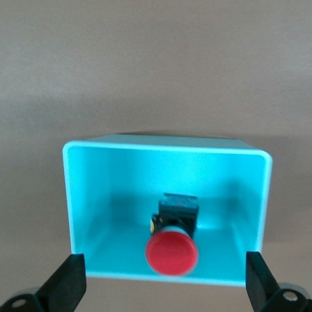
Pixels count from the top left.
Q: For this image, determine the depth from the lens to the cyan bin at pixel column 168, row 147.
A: ~19.5 cm
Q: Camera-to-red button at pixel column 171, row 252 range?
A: ~19.7 cm
